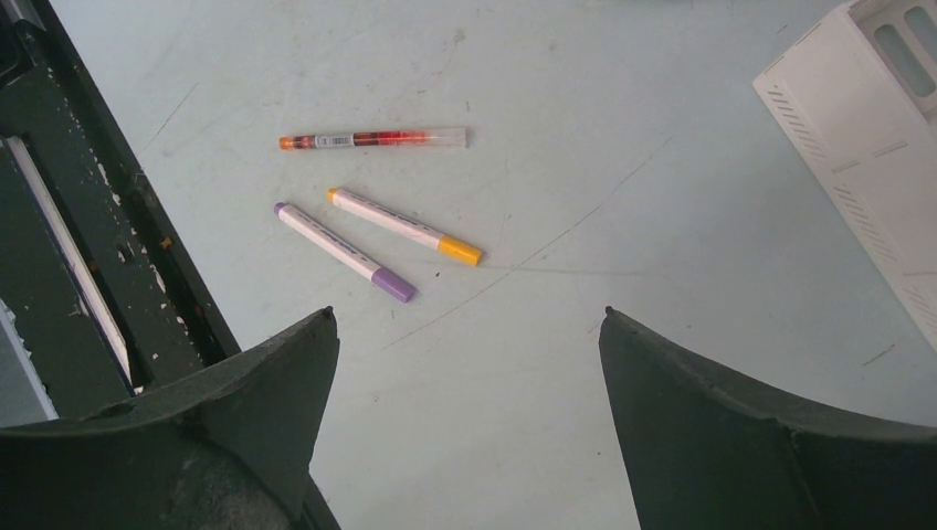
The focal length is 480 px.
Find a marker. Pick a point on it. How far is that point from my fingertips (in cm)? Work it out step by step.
Where the fingertips would meet: at (467, 319), depth ≈ 14.9 cm
Marker: at (287, 212), depth ≈ 35.3 cm
Ahead = object depth - fingertip depth = 35.3 - 14.9 = 20.4 cm
Right of the fingertips ≈ -13.6 cm
Down from the fingertips ≈ -5.6 cm
Distance = sqrt(ahead^2 + right^2 + down^2) = sqrt(20.4^2 + (-13.6)^2 + (-5.6)^2) = 25.1 cm
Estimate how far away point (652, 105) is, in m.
0.35
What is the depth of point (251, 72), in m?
0.37
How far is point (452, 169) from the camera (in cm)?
35.6
